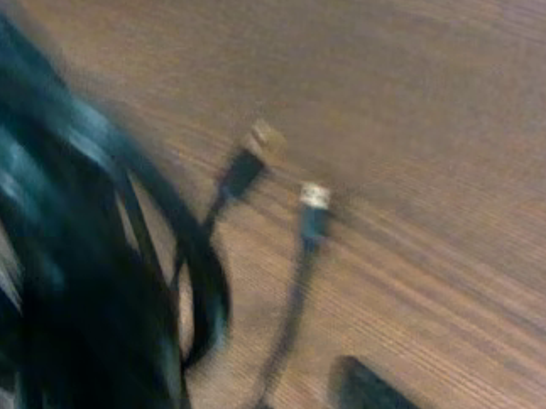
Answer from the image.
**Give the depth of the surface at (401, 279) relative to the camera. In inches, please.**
12.3 in

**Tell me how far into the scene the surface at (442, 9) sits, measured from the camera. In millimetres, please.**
365 mm

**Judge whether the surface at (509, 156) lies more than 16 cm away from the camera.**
yes

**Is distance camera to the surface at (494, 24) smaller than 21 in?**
yes

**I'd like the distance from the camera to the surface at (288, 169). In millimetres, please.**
351 mm

